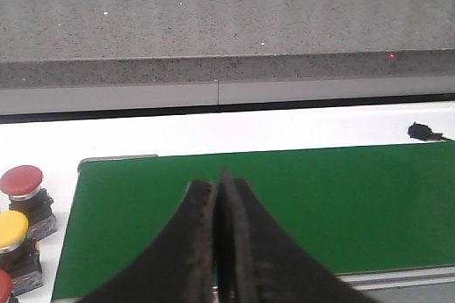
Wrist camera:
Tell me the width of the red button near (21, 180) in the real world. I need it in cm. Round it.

4 cm

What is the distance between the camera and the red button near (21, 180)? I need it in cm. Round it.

41 cm

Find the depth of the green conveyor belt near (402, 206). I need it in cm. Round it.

40 cm

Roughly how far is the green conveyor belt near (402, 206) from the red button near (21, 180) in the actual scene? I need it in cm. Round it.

35 cm

